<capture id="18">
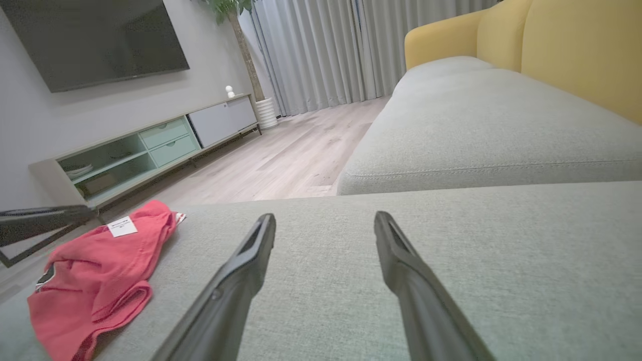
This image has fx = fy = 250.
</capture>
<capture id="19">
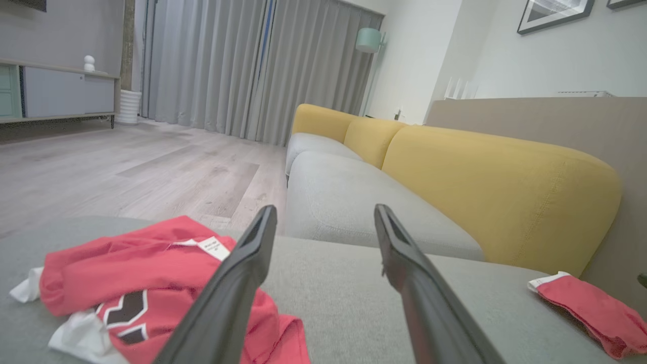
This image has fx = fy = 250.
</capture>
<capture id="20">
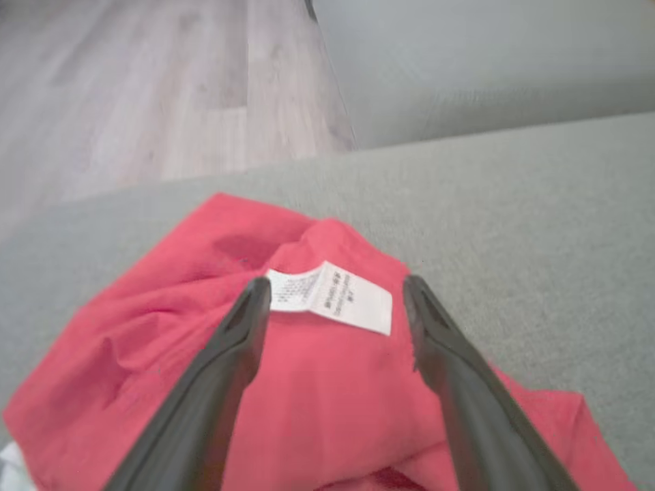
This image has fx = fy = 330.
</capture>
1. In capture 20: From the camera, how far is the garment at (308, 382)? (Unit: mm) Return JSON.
{"answer_mm": 119}
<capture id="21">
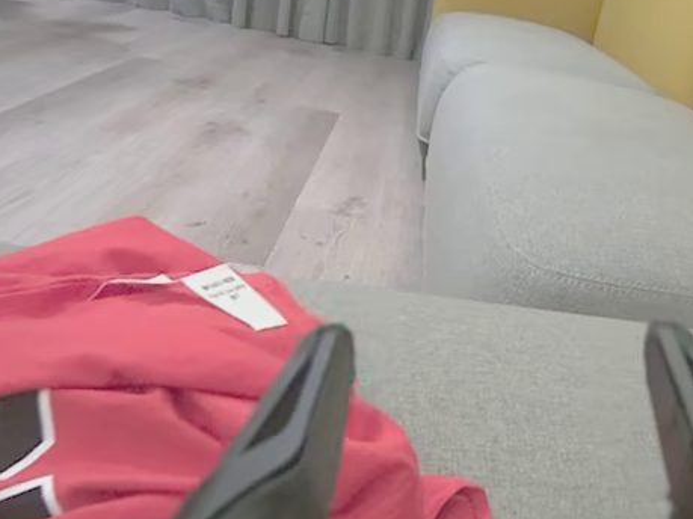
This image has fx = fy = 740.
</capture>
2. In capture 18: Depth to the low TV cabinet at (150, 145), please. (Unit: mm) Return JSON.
{"answer_mm": 1871}
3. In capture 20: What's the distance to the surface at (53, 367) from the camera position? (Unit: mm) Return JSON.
{"answer_mm": 152}
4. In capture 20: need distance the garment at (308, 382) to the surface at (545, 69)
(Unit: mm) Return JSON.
{"answer_mm": 529}
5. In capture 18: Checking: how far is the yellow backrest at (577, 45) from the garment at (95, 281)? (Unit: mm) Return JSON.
{"answer_mm": 1137}
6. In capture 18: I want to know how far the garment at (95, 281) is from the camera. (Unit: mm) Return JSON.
{"answer_mm": 232}
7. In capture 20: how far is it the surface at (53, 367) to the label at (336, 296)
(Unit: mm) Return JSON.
{"answer_mm": 137}
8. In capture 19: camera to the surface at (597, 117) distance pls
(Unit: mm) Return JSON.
{"answer_mm": 801}
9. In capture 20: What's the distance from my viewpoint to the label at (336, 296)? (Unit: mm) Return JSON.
{"answer_mm": 142}
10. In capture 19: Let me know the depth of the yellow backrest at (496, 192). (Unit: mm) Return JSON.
{"answer_mm": 793}
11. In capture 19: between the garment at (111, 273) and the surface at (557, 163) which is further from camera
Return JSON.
{"answer": "surface at (557, 163)"}
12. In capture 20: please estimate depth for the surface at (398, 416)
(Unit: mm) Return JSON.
{"answer_mm": 109}
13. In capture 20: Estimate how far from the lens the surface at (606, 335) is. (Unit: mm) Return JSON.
{"answer_mm": 172}
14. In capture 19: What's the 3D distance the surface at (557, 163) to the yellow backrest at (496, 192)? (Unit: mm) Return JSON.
{"answer_mm": 177}
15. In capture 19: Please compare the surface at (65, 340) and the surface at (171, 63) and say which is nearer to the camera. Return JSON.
{"answer": "surface at (65, 340)"}
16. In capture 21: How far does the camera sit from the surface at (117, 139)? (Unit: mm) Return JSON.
{"answer_mm": 1852}
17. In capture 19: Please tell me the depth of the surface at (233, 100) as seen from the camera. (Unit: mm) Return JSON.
{"answer_mm": 3394}
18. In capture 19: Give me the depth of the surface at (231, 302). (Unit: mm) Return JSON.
{"answer_mm": 64}
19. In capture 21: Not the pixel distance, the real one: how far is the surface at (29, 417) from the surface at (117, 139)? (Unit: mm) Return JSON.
{"answer_mm": 1714}
